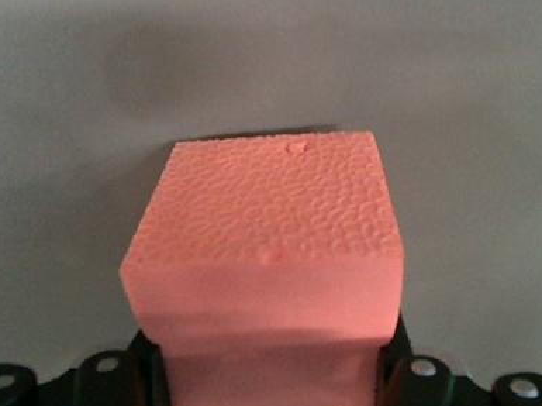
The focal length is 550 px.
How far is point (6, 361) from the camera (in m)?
0.20
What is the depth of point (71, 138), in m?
0.17
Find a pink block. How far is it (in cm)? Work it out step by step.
Position in the image: (263, 262)
Edge pixels: (130, 300), (400, 286)
Size in pixels = √((400 - 130)² + (300 - 286)²) = 270 px
Actual size ≈ 5.7 cm
Depth = focal length × actual size / size in pixels = 550 × 5.7 / 270 = 11.6 cm
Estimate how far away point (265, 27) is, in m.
0.16
